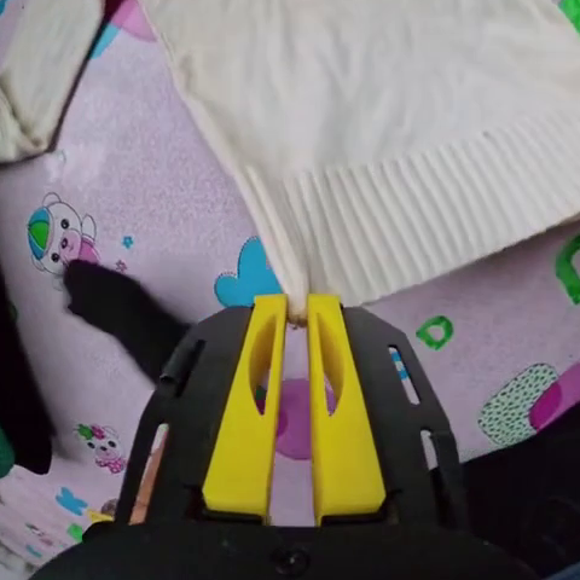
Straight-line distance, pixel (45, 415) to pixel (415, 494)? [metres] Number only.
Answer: 0.506
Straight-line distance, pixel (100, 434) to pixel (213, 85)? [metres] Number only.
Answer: 0.423
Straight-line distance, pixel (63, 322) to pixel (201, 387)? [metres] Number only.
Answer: 0.338
